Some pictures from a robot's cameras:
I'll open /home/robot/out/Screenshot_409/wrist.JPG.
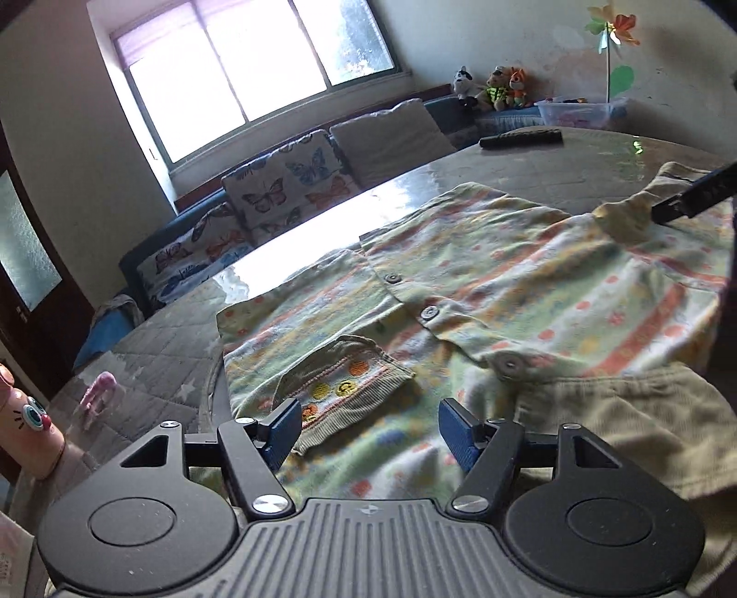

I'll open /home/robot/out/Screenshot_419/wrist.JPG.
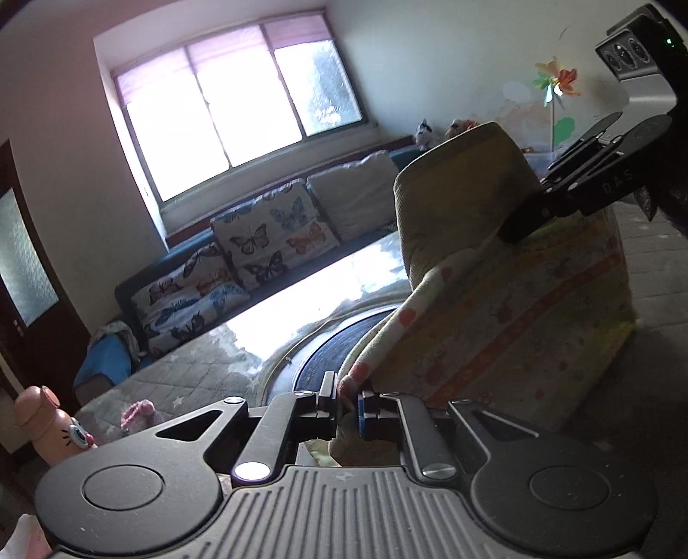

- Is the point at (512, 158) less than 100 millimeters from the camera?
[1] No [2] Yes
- [1]
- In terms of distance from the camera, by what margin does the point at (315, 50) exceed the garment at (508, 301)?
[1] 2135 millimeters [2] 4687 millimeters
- [1]
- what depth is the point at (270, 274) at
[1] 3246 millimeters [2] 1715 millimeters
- [2]
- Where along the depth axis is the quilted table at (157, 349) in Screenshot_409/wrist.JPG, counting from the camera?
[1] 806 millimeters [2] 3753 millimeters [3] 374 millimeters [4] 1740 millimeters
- [3]
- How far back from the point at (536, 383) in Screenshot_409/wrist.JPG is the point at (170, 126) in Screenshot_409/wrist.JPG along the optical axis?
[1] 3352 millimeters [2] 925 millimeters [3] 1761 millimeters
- [3]
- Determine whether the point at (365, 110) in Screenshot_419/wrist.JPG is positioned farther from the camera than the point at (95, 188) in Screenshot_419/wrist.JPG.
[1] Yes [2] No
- [1]
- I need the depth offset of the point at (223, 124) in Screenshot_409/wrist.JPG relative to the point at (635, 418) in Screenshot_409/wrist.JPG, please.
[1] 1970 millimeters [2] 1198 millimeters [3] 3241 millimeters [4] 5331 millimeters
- [1]
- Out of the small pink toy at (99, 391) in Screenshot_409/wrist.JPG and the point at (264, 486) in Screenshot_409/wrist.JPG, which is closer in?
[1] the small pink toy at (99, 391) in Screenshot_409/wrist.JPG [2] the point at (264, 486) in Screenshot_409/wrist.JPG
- [2]
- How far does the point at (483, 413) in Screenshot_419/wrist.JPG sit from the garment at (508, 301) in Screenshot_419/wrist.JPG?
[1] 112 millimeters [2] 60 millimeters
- [1]
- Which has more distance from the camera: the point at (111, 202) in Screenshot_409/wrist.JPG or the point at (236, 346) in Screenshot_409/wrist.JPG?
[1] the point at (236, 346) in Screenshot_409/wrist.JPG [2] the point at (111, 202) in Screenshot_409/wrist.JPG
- [2]
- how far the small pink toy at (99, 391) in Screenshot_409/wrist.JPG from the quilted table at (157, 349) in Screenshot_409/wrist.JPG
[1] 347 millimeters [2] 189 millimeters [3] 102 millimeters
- [3]
